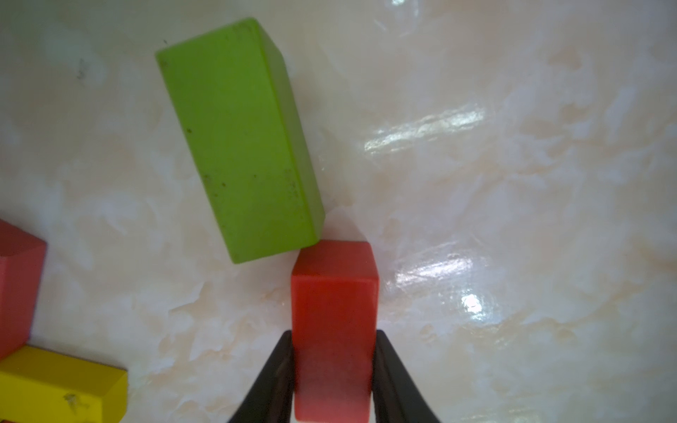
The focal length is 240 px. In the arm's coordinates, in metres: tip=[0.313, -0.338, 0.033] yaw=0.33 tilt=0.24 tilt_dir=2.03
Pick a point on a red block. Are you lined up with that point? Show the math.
Red block: at (335, 289)
Going straight down, the gripper lands at: (334, 341)
Gap right in the picture ≈ 0.001 m
Gap up in the picture ≈ 0.029 m
Picture right, in the arm's axes = (cos(yaw), sin(yaw)) = (cos(0.33), sin(0.33)) = (0.946, 0.324)
Picture up, in the arm's axes = (-sin(yaw), cos(yaw)) = (-0.324, 0.946)
Move = gap right × picture right + gap up × picture up = 0.001 × (0.946, 0.324) + 0.029 × (-0.324, 0.946) = (-0.008, 0.028) m
Target = tip + move = (0.313, -0.338) + (-0.008, 0.028) = (0.305, -0.310) m
Length of the move = √((-0.008)² + 0.028²) = 0.029 m
Lined up (within 0.02 m)? 0.029 ≥ 0.02, so no
